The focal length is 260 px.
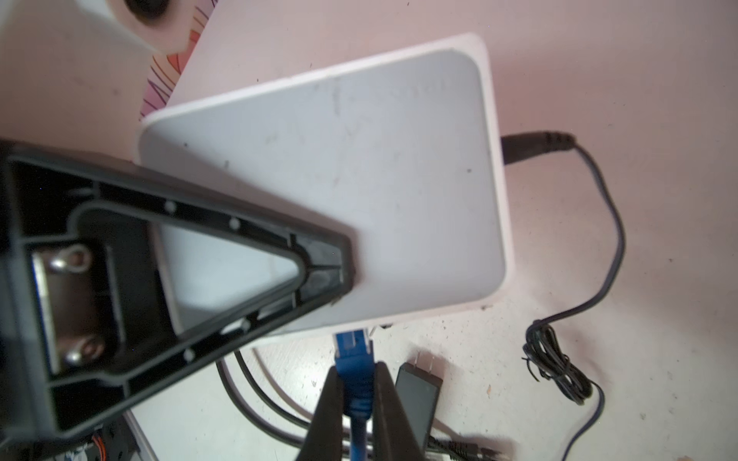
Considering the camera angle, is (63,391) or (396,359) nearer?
(63,391)

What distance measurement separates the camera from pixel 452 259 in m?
0.074

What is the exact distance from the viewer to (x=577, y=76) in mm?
231

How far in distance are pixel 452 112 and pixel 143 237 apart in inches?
3.65

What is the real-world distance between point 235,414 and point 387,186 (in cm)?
34.2

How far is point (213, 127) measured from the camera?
0.074m

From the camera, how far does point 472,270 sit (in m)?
0.073

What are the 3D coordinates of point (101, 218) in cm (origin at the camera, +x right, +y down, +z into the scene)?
(-6.3, -0.3, 6.4)

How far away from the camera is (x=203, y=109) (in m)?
0.074

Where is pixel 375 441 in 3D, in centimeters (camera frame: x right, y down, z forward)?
(0.6, 5.3, 6.8)

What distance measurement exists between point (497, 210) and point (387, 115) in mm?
40

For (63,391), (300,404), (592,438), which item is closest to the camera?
(63,391)

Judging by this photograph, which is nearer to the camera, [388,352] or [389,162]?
[389,162]

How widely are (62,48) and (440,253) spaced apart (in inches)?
4.96

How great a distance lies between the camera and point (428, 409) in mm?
198

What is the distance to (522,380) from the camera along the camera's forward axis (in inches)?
7.79

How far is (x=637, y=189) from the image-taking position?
0.196 m
